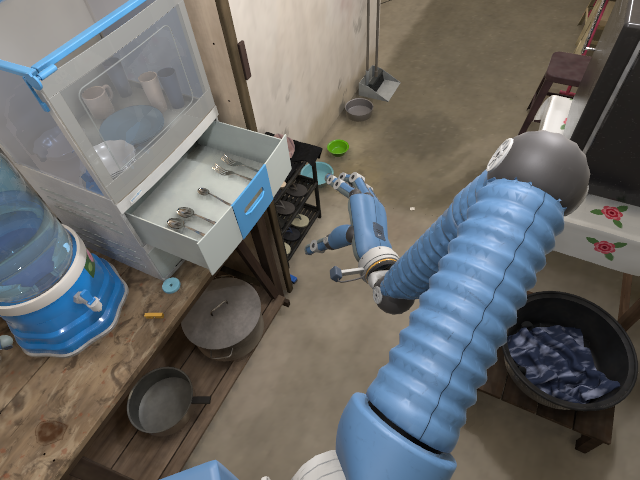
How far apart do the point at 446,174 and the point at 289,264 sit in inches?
44.67

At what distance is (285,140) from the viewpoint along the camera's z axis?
1.365 meters

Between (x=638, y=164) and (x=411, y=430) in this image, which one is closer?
(x=411, y=430)

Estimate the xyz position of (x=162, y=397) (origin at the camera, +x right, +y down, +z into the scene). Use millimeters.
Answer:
(-669, 669, 1901)

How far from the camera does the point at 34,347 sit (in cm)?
129.9

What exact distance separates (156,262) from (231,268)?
40.81 inches

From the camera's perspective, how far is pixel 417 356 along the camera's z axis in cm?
45.9

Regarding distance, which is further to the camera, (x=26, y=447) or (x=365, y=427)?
(x=26, y=447)

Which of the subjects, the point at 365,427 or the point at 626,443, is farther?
the point at 626,443

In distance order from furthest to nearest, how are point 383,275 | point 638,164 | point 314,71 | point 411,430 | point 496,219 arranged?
point 314,71
point 638,164
point 383,275
point 496,219
point 411,430

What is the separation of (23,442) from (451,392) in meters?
1.239

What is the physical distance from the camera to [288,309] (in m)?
2.257

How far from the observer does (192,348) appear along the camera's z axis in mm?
2033

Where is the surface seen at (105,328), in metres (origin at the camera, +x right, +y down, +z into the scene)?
(-0.649, 0.268, 1.354)

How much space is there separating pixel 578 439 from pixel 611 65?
1401mm

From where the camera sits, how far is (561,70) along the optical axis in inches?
101.20

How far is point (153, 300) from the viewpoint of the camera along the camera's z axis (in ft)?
4.675

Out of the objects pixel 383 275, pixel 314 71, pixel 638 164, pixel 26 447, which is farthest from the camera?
pixel 314 71

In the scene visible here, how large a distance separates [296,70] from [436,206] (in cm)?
109.7

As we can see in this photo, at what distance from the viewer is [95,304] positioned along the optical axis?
1.218 metres

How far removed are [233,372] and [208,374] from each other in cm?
11.0

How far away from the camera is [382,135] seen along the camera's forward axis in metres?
3.019

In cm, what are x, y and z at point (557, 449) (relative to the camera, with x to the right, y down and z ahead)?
(94.7, 83.6, 178.4)
